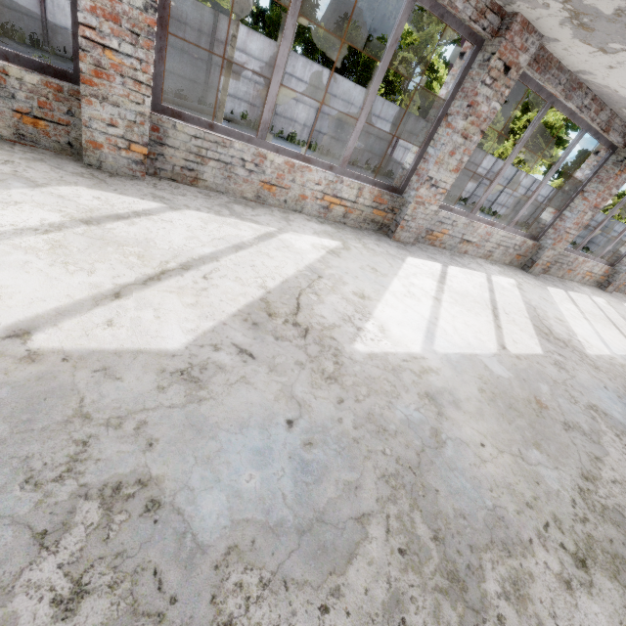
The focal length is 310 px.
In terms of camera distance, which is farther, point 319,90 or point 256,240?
point 319,90

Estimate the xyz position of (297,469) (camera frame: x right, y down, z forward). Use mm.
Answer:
(-81, 840, 1675)

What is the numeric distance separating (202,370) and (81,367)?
2.03 feet

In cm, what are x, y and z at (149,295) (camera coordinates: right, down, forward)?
(-119, -12, 227)

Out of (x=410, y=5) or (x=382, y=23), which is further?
(x=382, y=23)

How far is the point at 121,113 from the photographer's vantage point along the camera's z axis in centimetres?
327

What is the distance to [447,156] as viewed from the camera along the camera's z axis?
488cm

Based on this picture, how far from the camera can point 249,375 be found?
2.05 m

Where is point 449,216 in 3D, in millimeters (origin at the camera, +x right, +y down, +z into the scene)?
(2611, -1843, 5988)

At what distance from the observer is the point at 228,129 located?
13.0 ft

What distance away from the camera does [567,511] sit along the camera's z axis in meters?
2.16

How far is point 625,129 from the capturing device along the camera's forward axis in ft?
19.7

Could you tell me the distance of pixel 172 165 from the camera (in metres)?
3.91

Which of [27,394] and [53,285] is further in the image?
[53,285]

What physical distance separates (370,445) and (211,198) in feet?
11.7

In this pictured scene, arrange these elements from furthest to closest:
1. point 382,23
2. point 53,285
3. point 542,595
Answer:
point 382,23
point 53,285
point 542,595

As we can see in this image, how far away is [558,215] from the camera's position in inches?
285

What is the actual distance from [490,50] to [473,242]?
338 cm

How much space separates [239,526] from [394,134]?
22856mm

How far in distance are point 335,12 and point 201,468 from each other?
101192mm

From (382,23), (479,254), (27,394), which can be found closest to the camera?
(27,394)

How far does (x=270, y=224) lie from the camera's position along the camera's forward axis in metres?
4.13

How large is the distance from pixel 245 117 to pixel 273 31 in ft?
16.3
